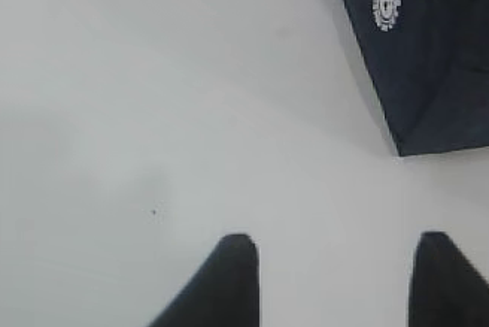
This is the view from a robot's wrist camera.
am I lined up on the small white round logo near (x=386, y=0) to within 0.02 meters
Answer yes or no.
No.
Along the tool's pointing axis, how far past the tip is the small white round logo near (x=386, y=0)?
Approx. 0.285 meters.
